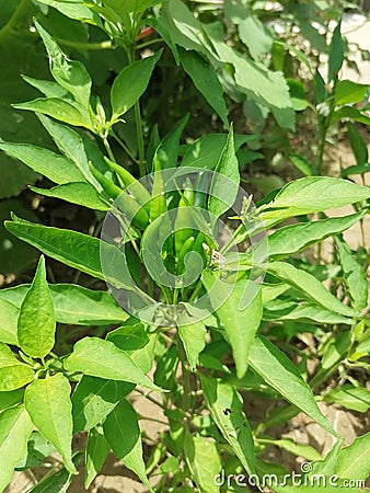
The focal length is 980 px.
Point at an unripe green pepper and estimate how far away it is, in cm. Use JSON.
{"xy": [184, 218], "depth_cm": 54.8}
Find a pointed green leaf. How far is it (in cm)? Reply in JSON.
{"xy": [73, 250], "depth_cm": 55.3}
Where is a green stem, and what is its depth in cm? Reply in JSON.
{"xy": [138, 125], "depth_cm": 62.8}
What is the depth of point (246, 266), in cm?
52.5
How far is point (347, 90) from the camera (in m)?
0.689
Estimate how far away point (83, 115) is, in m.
0.592
